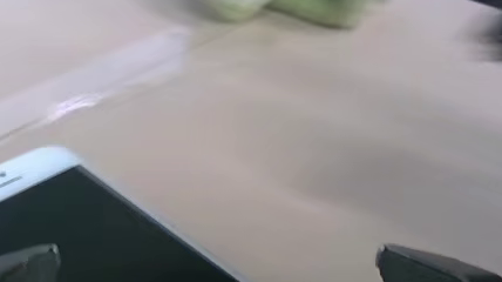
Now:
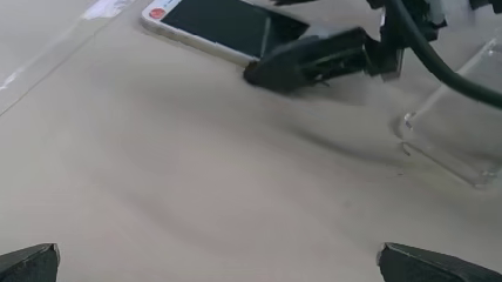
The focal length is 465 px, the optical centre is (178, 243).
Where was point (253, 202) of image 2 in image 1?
out of view
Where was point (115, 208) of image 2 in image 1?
out of view
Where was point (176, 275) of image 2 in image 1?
out of view
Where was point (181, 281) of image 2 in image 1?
out of view
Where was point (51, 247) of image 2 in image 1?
on the gripper
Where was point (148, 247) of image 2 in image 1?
out of view
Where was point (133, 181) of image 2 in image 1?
out of view
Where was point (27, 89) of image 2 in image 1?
out of view
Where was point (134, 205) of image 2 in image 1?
out of view
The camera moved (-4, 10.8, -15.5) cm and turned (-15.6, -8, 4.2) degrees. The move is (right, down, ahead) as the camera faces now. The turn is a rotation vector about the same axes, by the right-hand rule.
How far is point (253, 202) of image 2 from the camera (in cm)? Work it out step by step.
Same point in image 1: out of view, so can't triangulate
Depth by eye ≈ 23.4 cm
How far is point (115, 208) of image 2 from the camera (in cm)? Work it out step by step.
Same point in image 1: out of view, so can't triangulate
Depth by eye ≈ 23.2 cm
